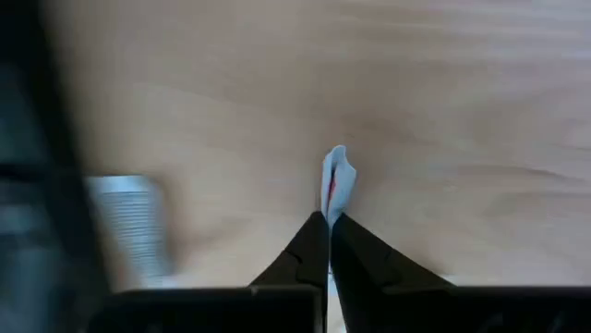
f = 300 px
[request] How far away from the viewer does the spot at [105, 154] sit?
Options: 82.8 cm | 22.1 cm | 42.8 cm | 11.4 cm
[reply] 11.4 cm
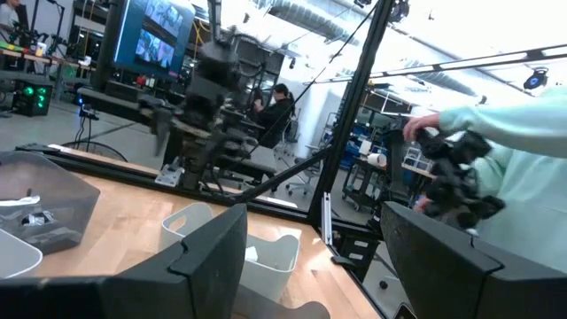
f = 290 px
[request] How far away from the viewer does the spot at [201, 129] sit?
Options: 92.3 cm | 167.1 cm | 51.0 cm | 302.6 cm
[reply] 51.0 cm
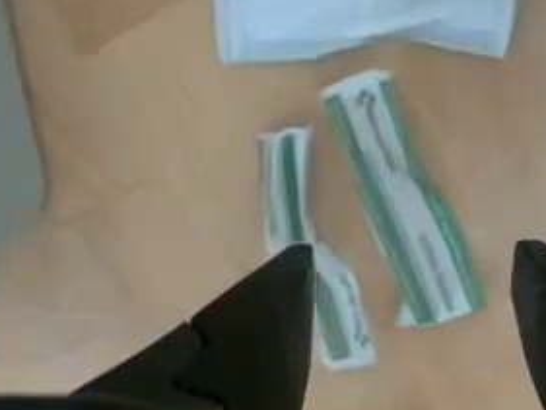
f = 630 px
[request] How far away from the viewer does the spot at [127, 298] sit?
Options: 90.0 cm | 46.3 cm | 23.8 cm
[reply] 23.8 cm
